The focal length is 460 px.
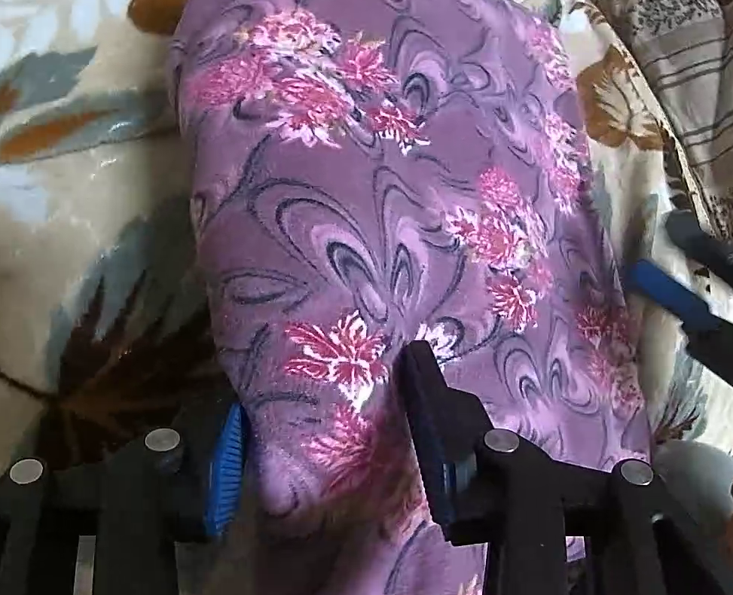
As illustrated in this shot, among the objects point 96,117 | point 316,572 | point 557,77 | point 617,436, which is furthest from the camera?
point 557,77

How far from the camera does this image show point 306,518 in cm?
10.0

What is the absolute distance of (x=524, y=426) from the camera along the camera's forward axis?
0.504 feet

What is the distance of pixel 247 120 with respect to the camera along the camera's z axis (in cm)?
11.7

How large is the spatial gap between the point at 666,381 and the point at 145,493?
32.0cm

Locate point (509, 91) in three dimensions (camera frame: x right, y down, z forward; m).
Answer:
(0.067, -0.092, 0.190)

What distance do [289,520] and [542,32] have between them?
0.257 metres

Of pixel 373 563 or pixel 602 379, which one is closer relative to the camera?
pixel 373 563

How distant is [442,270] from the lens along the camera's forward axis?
143 mm

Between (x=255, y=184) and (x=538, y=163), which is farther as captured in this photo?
(x=538, y=163)

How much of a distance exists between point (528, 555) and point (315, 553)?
6.1 cm

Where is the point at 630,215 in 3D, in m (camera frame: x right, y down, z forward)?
(0.194, -0.054, 0.296)

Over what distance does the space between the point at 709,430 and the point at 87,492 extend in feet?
1.434

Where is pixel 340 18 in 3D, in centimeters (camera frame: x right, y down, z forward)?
(-0.8, -9.6, 14.0)

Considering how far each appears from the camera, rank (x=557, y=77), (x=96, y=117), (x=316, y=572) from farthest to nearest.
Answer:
1. (x=557, y=77)
2. (x=96, y=117)
3. (x=316, y=572)

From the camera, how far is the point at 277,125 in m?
0.118

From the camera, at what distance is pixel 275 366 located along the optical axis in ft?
0.330

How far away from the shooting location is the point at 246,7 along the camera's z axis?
0.128 metres

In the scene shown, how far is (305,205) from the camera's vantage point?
11.4 cm

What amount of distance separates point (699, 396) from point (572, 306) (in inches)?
8.83

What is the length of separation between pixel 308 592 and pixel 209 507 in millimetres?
50

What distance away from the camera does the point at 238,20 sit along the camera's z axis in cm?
12.7

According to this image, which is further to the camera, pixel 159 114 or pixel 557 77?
pixel 557 77
